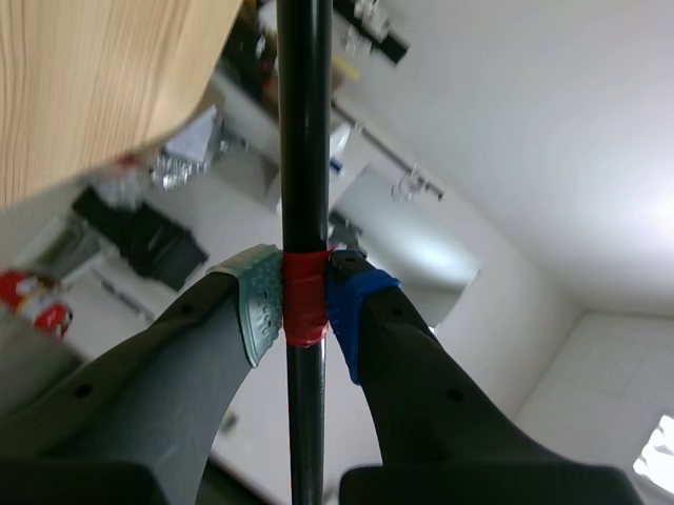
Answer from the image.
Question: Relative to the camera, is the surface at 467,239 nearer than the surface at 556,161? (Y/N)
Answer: N

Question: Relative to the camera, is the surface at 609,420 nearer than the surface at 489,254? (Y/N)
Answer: Y

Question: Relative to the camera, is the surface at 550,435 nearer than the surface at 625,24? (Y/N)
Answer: N

